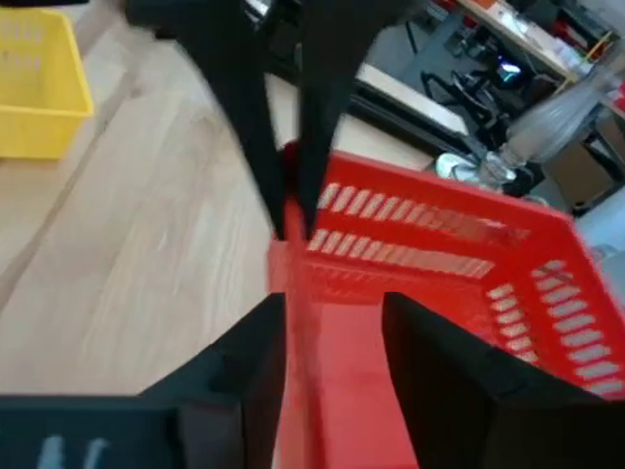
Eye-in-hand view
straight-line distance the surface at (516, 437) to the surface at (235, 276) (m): 0.287
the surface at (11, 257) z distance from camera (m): 0.249
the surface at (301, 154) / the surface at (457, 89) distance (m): 3.464
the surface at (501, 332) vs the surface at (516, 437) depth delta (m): 0.189
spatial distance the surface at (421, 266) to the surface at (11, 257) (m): 0.246
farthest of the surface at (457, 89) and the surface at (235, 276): surface at (457, 89)
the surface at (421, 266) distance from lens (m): 0.241
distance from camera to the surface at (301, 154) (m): 0.126
